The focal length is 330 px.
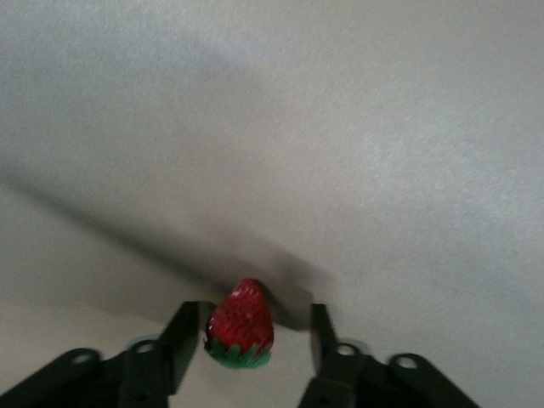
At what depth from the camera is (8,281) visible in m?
0.153

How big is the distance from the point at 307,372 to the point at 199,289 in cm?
6.9

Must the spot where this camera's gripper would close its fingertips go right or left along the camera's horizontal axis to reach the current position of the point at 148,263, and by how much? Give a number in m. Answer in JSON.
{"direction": "left", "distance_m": 0.048}

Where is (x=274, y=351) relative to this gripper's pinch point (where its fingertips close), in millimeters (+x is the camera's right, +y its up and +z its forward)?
(10, -9, -3)

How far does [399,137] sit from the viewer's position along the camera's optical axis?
13.8cm

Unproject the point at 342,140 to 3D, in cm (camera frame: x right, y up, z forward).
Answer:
(2.9, 2.8, 13.8)

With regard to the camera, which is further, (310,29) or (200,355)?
(200,355)

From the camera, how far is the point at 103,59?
0.131 meters

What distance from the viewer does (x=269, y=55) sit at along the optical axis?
13.0 centimetres

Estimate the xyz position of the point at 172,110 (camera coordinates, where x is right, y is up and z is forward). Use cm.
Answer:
(-4.2, 4.0, 13.5)

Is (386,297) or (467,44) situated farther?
(386,297)

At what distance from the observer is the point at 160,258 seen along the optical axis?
0.150 meters

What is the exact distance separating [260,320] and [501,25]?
151 mm

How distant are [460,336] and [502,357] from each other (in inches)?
1.01

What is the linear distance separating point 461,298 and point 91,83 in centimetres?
18.9

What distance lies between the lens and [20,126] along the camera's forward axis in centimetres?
13.6

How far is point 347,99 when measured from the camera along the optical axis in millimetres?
134

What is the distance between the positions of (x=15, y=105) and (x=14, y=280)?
7.9cm

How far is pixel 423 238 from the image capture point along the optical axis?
148 millimetres

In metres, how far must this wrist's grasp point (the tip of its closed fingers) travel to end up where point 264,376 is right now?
0.023

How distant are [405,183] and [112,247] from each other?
0.133 metres

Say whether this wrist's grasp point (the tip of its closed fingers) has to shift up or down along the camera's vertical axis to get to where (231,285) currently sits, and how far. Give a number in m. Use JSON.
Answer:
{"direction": "up", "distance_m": 0.026}

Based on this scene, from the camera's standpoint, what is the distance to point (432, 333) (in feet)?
0.524

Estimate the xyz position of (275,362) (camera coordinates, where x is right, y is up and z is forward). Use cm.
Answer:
(0.1, -7.7, 16.3)
